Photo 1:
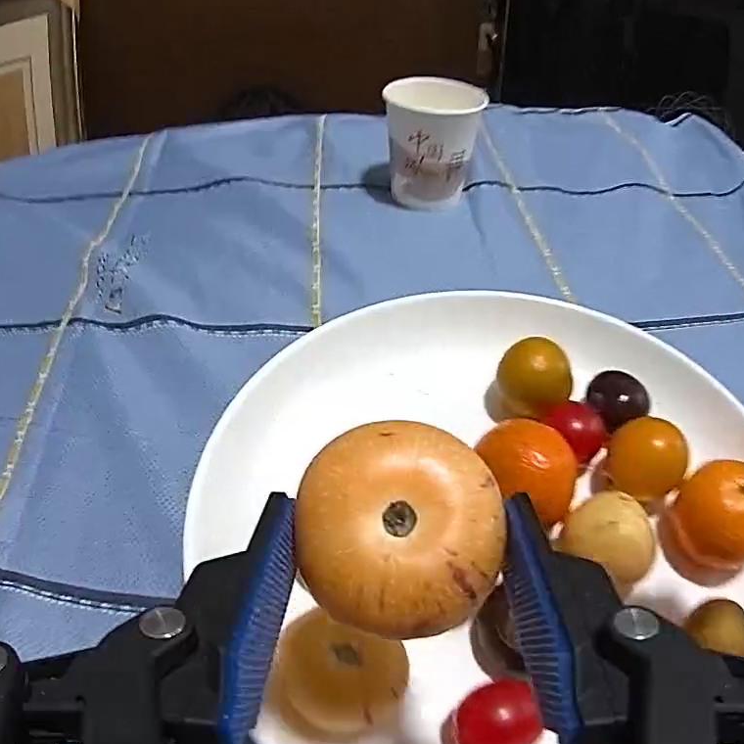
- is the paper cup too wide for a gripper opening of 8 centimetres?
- No
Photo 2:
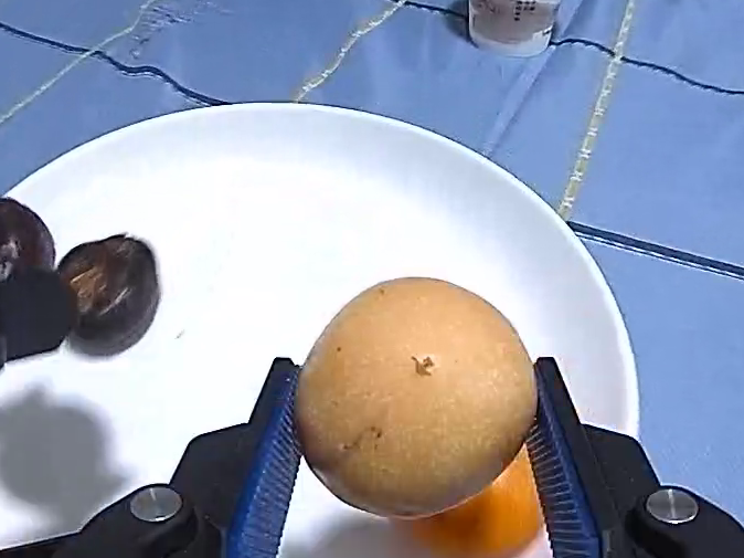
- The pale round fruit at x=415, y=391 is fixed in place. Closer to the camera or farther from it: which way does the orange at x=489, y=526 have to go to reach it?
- Closer
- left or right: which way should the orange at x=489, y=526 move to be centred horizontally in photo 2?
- Left
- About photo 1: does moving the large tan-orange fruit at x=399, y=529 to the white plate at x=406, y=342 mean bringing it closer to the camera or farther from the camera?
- Farther
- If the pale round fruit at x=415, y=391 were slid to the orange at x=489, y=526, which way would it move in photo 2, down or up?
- Down
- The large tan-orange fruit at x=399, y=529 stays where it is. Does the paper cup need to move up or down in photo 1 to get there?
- Down
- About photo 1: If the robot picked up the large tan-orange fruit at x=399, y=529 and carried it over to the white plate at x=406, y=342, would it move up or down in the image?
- Up
